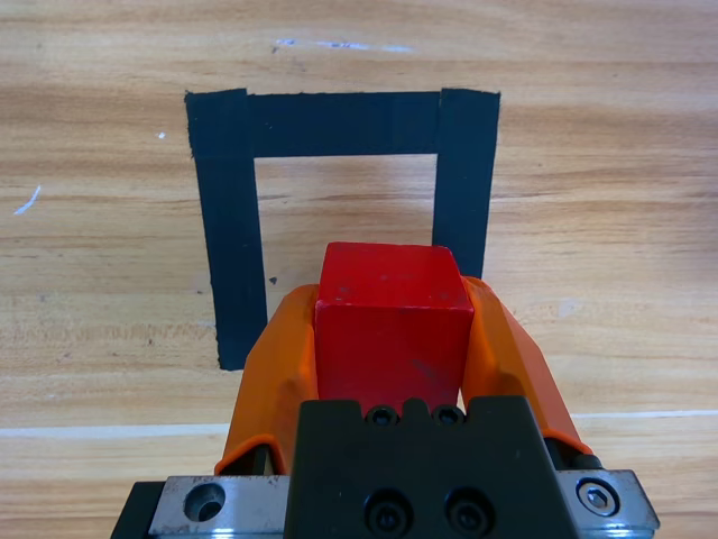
> Tell me how far into the scene the red cube @ (392, 320) sits, measured from the camera. In mm, please. Answer in JSON.
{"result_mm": 116}
> Estimate depth: the spot at (502, 318). In mm, please. Answer in JSON.
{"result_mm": 116}
> How far is the spot at (693, 447) from me, looking through this camera? In mm, please. Answer in JSON.
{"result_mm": 201}
> How much farther than the spot at (453, 432) is the spot at (484, 197) from the camera? In mm, please. Answer in JSON.
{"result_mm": 82}
> Need to know if the spot at (270, 422) is further from the camera than the spot at (565, 270). Answer in JSON.
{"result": false}
> Tell me the distance from the viewpoint to the spot at (33, 319). In mm, please. Answer in JSON.
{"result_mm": 167}
> What's the straight distance from the red cube @ (392, 320) over to the spot at (502, 318)? In mm, please. Answer in JSON.
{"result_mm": 29}
> How long would a straight line from the spot at (270, 422) to the spot at (453, 432) be? In mm, please. Answer in JSON.
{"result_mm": 37}
